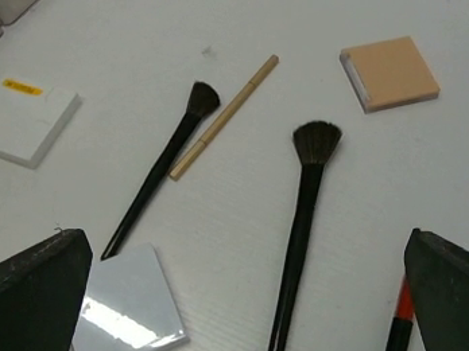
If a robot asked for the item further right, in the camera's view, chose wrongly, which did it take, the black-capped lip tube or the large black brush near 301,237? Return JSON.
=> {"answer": "the large black brush"}
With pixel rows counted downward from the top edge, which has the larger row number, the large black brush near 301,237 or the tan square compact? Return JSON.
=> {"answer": "the large black brush"}
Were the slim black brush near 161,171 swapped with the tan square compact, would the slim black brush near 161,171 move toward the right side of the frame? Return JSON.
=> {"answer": "yes"}
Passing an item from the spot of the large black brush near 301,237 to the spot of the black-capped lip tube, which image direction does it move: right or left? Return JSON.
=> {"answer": "right"}
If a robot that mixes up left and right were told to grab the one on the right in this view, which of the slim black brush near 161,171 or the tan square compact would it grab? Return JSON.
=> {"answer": "the slim black brush"}
